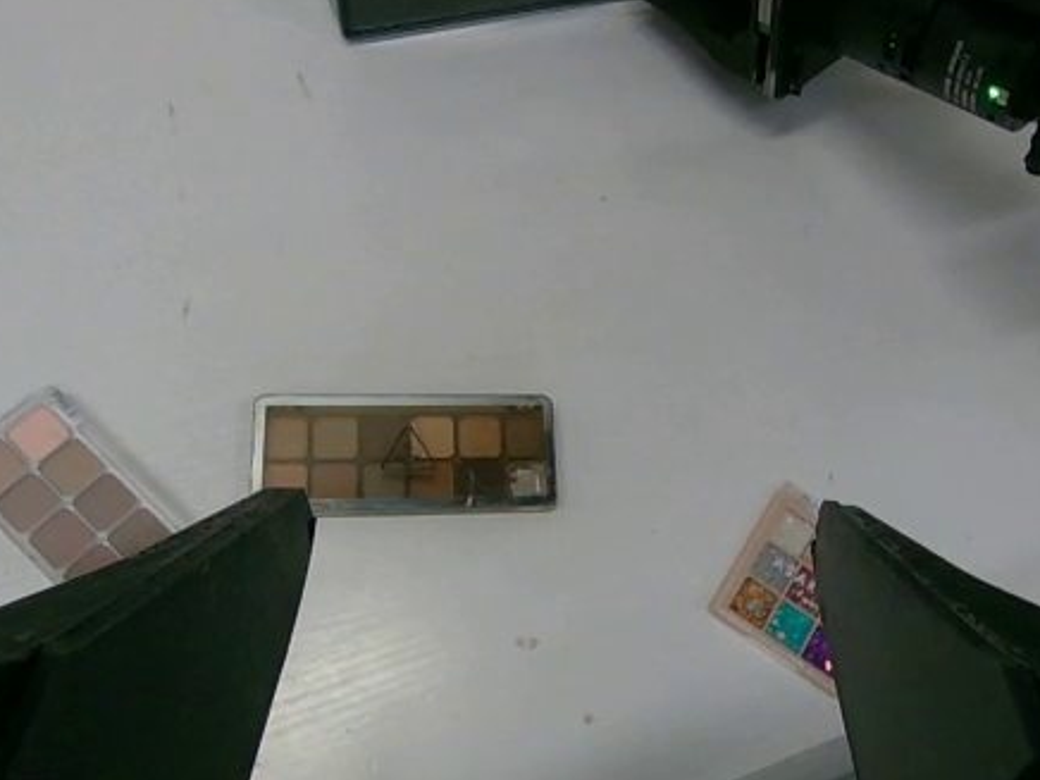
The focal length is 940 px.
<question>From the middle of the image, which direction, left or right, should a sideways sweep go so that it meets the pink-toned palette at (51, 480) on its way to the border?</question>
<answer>left</answer>
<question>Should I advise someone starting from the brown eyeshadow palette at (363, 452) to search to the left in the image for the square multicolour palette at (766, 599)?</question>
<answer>no</answer>
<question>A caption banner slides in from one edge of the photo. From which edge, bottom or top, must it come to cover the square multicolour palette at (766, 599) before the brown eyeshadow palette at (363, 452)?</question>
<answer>bottom</answer>
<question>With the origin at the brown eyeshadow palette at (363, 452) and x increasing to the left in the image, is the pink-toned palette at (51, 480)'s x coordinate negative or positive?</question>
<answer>positive</answer>
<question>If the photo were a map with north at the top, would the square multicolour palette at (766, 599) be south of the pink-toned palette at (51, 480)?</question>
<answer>yes</answer>
